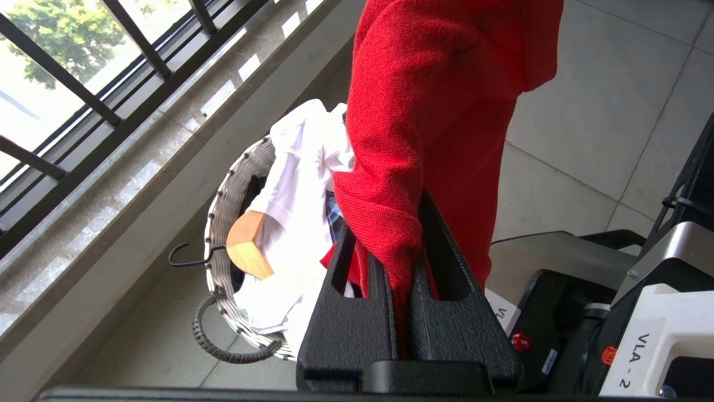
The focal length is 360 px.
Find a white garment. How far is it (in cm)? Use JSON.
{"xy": [276, 300], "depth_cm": 53.8}
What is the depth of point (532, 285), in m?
0.619
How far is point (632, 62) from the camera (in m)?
1.091
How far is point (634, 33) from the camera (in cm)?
112.7
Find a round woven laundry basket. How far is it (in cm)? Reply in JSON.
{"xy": [251, 166], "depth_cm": 64.5}
